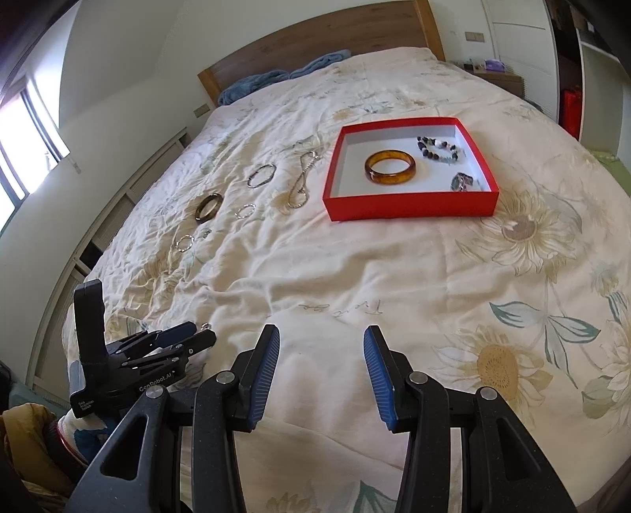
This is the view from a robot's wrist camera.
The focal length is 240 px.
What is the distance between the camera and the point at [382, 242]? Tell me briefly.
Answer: That's 24.6 cm.
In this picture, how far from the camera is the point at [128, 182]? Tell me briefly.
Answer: It's 130.3 cm away.
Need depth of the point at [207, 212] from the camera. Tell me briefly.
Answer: The depth is 47.5 cm.
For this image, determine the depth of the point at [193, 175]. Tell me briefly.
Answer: The camera is 64.6 cm from the point at [193, 175].
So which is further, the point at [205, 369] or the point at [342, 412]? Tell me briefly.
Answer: The point at [205, 369] is the farther one.
